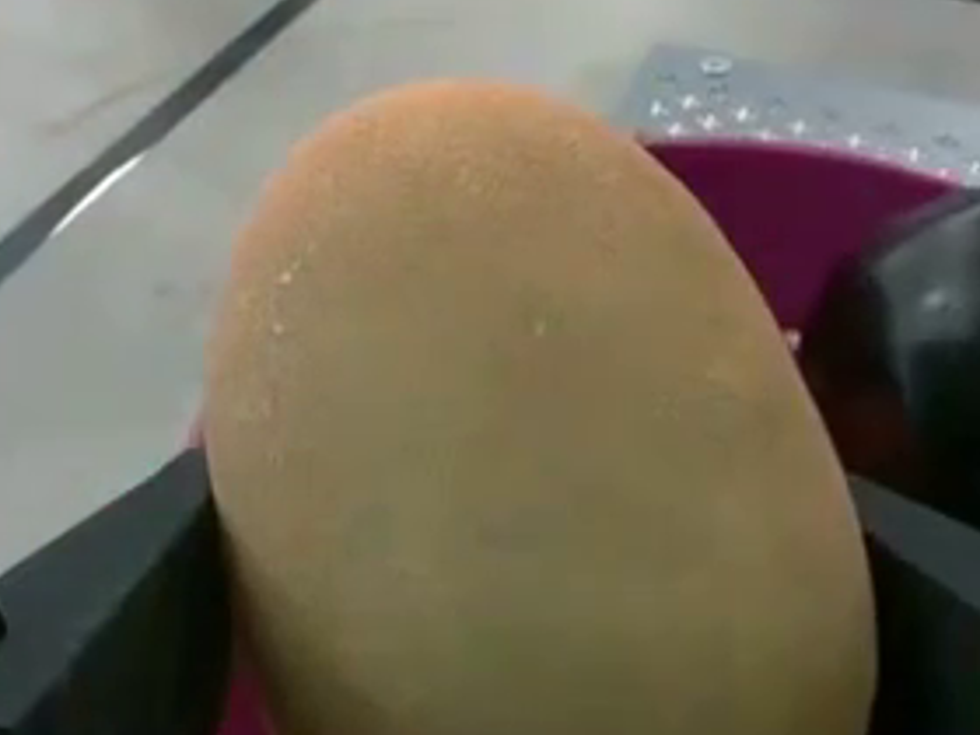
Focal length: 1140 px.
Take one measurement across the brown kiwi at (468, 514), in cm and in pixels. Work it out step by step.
Real size ~ 4.4 cm
Opposite edges: (231, 560), (826, 445)
Size in the image = sqrt((826 - 231)**2 + (560 - 445)**2) = 606 px
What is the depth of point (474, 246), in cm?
7.8
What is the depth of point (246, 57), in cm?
225.6
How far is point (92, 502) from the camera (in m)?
1.443
